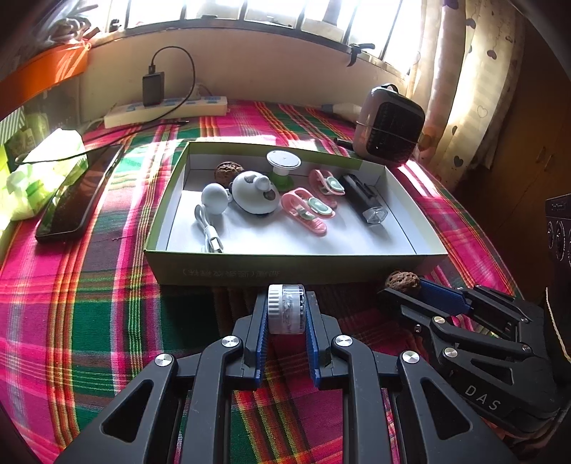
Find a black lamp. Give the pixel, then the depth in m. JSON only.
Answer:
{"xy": [364, 198], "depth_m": 0.216}

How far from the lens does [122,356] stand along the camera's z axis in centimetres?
9.3

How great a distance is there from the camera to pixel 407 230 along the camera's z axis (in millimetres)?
221

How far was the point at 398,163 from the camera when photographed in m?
0.338

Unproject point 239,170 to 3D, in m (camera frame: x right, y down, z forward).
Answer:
(-0.043, -0.068, 0.196)

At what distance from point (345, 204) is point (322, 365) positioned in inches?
7.59

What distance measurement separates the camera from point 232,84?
16.38 inches

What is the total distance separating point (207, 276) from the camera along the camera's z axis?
0.128 meters

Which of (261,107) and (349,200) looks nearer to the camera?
(349,200)

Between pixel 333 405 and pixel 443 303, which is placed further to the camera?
pixel 443 303

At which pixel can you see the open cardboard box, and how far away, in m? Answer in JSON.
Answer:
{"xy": [286, 270], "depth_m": 0.134}

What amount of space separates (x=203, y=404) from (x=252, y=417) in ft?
0.224

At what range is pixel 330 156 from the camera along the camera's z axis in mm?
236

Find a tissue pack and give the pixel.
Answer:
[39, 175]

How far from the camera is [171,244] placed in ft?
0.493

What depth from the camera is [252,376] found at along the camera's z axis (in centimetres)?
6.6

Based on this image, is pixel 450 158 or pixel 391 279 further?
pixel 450 158

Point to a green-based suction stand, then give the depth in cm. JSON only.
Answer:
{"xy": [283, 168], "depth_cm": 19.8}

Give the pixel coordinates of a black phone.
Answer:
[77,195]

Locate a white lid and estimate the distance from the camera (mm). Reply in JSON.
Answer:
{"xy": [286, 307], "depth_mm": 102}

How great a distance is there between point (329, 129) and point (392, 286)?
39.2 cm

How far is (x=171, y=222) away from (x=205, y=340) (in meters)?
0.095

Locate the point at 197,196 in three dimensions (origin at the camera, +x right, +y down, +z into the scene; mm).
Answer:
(-83, -43, 191)
